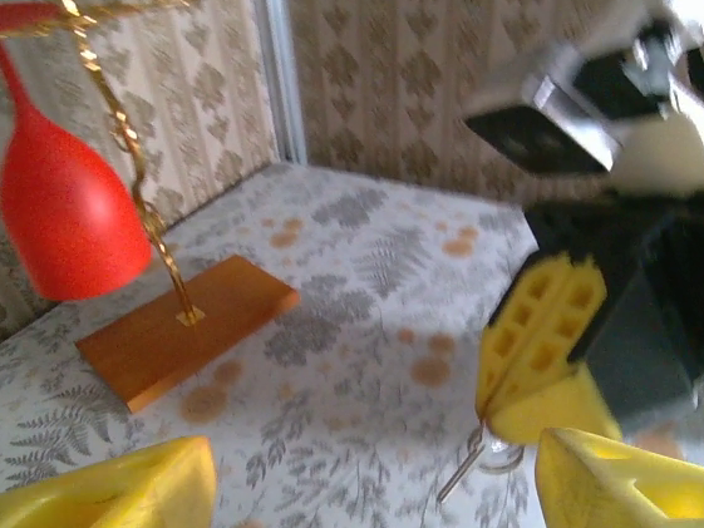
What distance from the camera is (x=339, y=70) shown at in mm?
809

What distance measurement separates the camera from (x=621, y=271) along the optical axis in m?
0.150

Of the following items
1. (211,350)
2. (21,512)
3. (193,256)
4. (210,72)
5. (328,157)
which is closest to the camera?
(21,512)

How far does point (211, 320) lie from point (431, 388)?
9.73 inches

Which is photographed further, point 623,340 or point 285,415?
point 285,415

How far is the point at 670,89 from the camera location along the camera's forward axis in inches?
5.38

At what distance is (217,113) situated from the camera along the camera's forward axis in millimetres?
781

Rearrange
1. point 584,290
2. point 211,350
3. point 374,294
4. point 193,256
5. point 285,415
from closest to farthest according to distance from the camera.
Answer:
1. point 584,290
2. point 285,415
3. point 211,350
4. point 374,294
5. point 193,256

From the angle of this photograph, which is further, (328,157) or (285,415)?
(328,157)

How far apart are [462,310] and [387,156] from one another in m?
0.394

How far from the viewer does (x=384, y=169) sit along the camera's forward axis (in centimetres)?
87.2

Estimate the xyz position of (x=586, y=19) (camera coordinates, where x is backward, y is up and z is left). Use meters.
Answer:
(-0.590, 0.298, -0.286)

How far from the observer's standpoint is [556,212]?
7.78 inches

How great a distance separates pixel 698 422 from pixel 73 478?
0.488 m

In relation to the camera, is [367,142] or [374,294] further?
[367,142]

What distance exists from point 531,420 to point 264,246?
558 mm

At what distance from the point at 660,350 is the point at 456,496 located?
0.271 metres

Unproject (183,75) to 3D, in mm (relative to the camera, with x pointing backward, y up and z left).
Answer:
(-708, 268, 240)

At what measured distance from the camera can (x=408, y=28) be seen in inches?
28.02

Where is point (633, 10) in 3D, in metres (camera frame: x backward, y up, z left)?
(-0.133, 0.070, -0.078)

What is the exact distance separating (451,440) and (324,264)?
0.968 feet

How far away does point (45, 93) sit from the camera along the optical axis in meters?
0.554

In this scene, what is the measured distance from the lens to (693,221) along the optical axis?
15.2 centimetres
